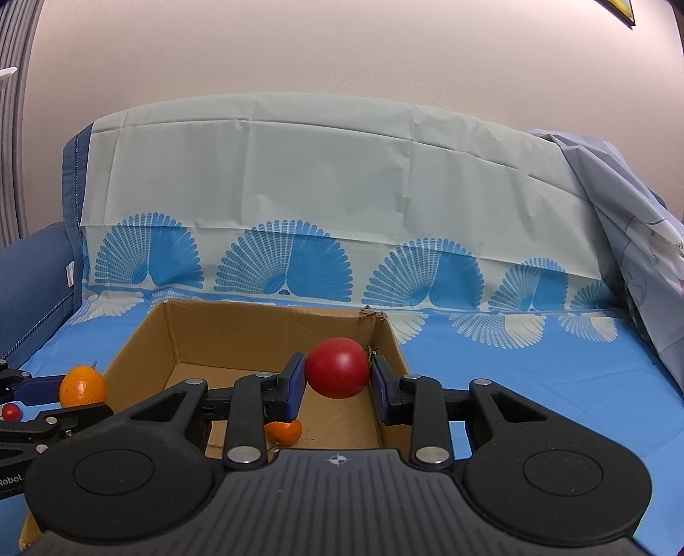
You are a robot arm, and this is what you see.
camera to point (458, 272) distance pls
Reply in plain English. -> I'd say 65.6 cm.
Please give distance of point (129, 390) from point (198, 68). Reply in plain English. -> Estimated: 75.4 cm.
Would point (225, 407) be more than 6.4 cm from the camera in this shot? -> Yes
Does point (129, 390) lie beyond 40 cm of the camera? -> No
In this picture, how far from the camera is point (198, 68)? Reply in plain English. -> I'd say 61.0 cm.
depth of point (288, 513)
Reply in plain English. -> About 4.2 cm.
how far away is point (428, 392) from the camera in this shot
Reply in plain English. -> It's 8.7 cm away.
